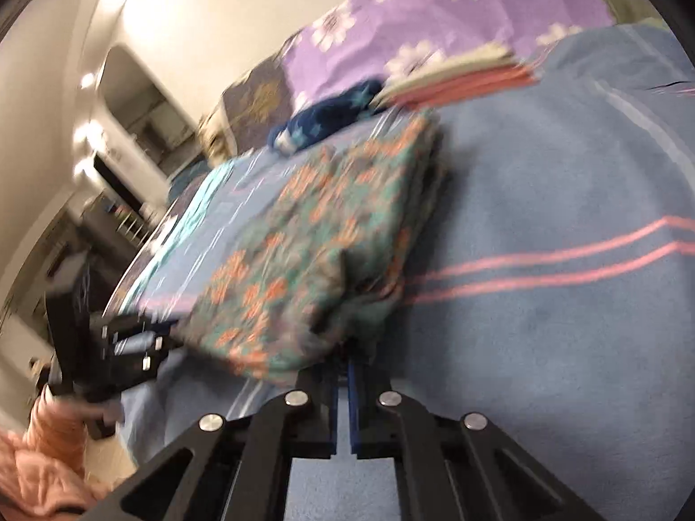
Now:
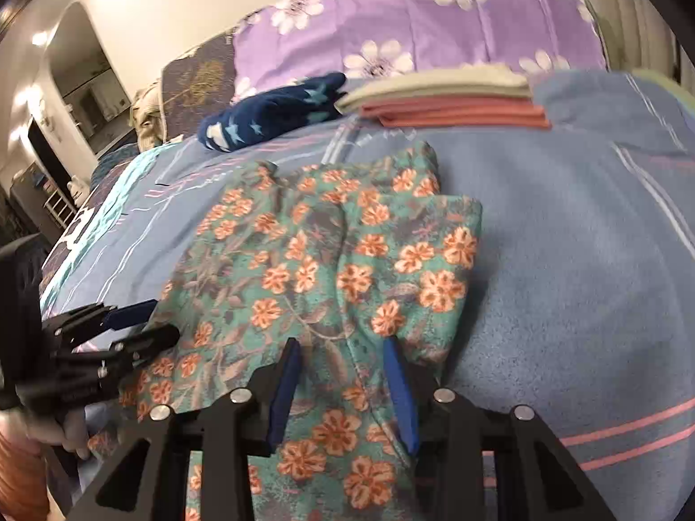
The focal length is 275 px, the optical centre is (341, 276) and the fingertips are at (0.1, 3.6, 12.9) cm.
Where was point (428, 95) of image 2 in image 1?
[439, 79]
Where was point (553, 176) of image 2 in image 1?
[536, 117]
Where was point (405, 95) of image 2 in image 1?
[422, 82]
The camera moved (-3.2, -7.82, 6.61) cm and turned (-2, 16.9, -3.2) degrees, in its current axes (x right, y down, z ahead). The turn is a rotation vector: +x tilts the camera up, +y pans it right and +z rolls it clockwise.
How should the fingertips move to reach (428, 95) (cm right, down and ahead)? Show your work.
Same point in image 1: (439, 79)
Lens distortion: too large to triangulate
Estimated depth ≈ 23.7 cm
Right of the camera ≈ 9.3 cm
Down from the camera ≈ -19.2 cm
From the fingertips = (right, down, depth) - fingertips = (9.3, -19.2, 23.7) - (0.1, 3.6, 12.9) = (9.2, -22.8, 10.8) cm
Between the fingers? no
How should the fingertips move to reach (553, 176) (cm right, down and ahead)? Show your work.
Same point in image 1: (536, 117)
Lens distortion: too large to triangulate
Estimated depth ≈ 15.3 cm
Right of the camera ≈ 16.2 cm
Down from the camera ≈ -7.6 cm
From the fingertips = (right, down, depth) - fingertips = (16.2, -7.6, 15.3) - (0.1, 3.6, 12.9) = (16.1, -11.2, 2.4) cm
Between the fingers? no
